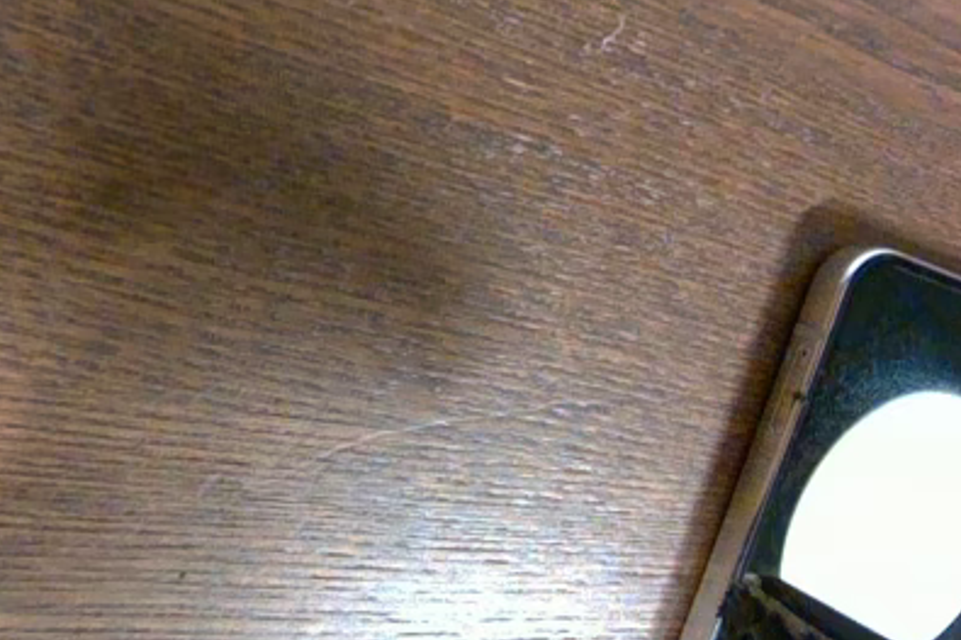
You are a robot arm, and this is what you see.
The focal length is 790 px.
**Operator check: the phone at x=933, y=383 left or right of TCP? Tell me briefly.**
With respect to the fingers, the phone at x=933, y=383 is located on the right.

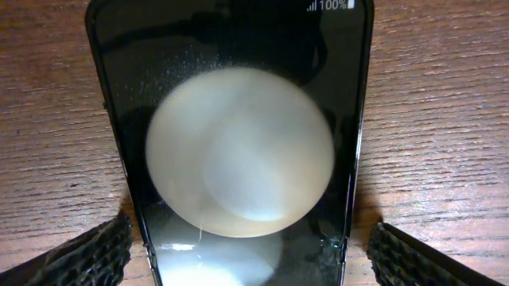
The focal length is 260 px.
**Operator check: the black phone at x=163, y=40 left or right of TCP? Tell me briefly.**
With respect to the fingers, the black phone at x=163, y=40 is located on the left.

